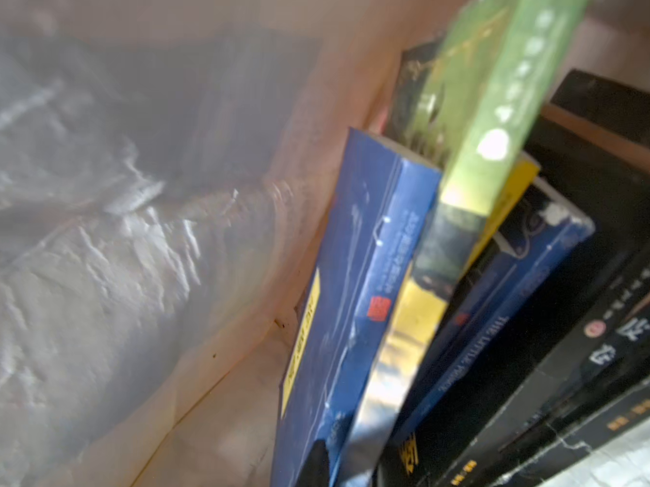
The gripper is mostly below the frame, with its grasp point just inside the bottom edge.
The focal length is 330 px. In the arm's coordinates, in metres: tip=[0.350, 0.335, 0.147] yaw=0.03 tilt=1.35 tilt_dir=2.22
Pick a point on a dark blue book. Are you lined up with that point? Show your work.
Dark blue book: at (546, 225)
Where the gripper would land, going straight down: (637, 459)
Offset right in the image ≈ 0.033 m (measured parallel to the ground, though from here the point appears left of the landing spot)
Offset up in the image ≈ 0.072 m
Image right, in the arm's axes = (cos(yaw), sin(yaw)) = (cos(0.03), sin(0.03)) = (1.000, 0.030)
Image up, in the arm's axes = (-sin(yaw), cos(yaw)) = (-0.030, 1.000)
Move = offset right * image right + offset up * image up = 0.033 * (1.000, 0.030) + 0.072 * (-0.030, 1.000) = (0.031, 0.073) m
New position = tip + move = (0.350, 0.335) + (0.031, 0.073) = (0.381, 0.408) m
Distance to move = sqrt(0.031^2 + 0.073^2) = 0.079 m
Lined up (within 0.02 m)? 0.079 >= 0.02, so no
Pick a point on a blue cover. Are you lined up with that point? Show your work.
Blue cover: at (388, 182)
Where the gripper would land, going straight down: (637, 459)
Offset right in the image ≈ 0.049 m (measured parallel to the ground, though from here the point appears left of the landing spot)
Offset up in the image ≈ 0.056 m
Image right, in the arm's axes = (cos(yaw), sin(yaw)) = (cos(0.03), sin(0.03)) = (1.000, 0.030)
Image up, in the arm's axes = (-sin(yaw), cos(yaw)) = (-0.030, 1.000)
Move = offset right * image right + offset up * image up = 0.049 * (1.000, 0.030) + 0.056 * (-0.030, 1.000) = (0.047, 0.057) m
New position = tip + move = (0.350, 0.335) + (0.047, 0.057) = (0.397, 0.392) m
Distance to move = sqrt(0.047^2 + 0.057^2) = 0.074 m
Lined up (within 0.02 m)? 0.074 >= 0.02, so no
